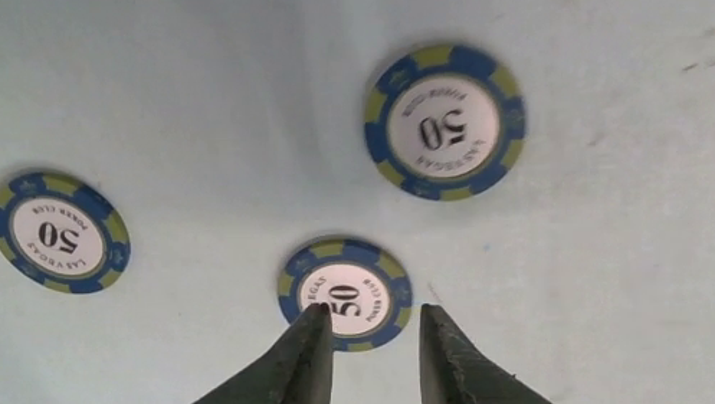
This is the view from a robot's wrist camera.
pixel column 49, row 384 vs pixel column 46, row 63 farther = pixel column 49, row 384
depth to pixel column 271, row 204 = 17.1 cm
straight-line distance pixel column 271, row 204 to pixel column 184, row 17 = 5.2 cm
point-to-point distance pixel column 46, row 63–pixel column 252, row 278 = 7.7 cm
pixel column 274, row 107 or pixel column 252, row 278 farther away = pixel column 252, row 278
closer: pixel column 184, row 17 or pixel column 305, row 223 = pixel column 184, row 17
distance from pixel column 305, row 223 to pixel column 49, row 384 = 11.7 cm
